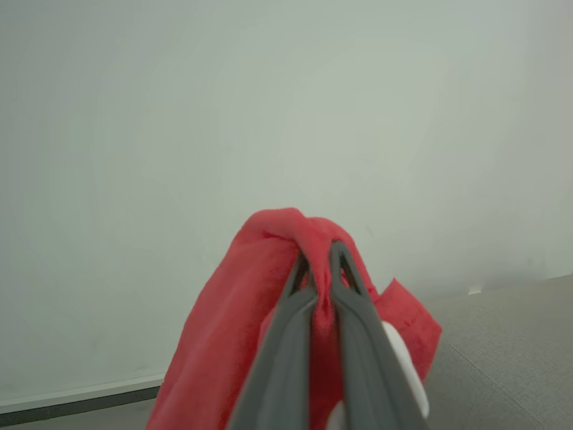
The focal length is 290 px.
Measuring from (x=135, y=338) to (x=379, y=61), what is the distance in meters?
0.797

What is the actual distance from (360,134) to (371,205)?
183 millimetres

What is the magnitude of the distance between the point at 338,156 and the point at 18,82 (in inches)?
22.10

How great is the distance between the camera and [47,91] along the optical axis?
47.4 cm

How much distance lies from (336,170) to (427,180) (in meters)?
0.286

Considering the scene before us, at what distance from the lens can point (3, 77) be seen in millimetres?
451

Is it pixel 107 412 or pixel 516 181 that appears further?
pixel 516 181

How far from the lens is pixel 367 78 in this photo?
62.8cm

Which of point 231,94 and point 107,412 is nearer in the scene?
point 231,94

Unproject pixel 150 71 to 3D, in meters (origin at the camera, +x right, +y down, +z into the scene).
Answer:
(-0.223, -0.236, 0.508)

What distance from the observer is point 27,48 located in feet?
1.474

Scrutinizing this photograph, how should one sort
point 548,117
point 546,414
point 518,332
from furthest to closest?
point 548,117 → point 518,332 → point 546,414

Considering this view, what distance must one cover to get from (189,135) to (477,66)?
71.9 cm

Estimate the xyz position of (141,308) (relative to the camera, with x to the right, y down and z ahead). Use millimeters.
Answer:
(-300, 195, 624)

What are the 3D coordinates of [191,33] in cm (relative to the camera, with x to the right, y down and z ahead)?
(-15.6, -30.3, 50.8)

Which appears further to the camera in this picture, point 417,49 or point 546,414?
point 417,49

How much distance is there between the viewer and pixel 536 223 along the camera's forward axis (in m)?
1.012

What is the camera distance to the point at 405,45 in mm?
629

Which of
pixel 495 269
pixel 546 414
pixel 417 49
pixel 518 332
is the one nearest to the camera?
pixel 546 414

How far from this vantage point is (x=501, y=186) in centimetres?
87.8

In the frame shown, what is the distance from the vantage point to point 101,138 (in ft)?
1.692

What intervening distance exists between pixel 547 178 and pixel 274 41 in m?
1.057

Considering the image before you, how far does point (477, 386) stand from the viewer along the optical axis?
449 mm
